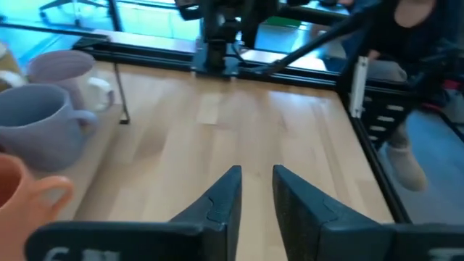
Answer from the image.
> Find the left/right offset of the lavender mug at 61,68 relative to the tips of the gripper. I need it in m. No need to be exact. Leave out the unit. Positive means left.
+0.28
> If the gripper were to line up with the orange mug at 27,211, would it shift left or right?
left
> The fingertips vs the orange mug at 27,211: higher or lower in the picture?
higher
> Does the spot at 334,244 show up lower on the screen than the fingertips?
yes
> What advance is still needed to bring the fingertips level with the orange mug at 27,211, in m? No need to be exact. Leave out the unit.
0.09
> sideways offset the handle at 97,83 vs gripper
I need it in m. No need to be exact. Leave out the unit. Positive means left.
+0.22
